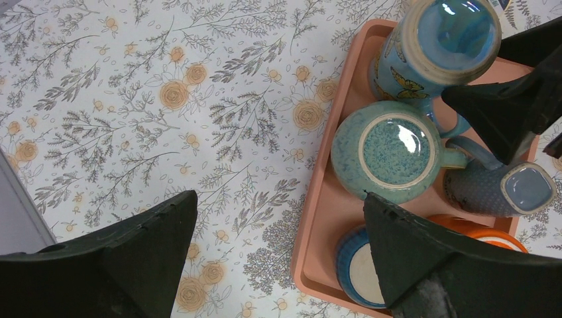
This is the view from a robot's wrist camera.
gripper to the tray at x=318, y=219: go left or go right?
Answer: right
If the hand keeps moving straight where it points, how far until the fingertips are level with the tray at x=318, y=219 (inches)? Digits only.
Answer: 3.5
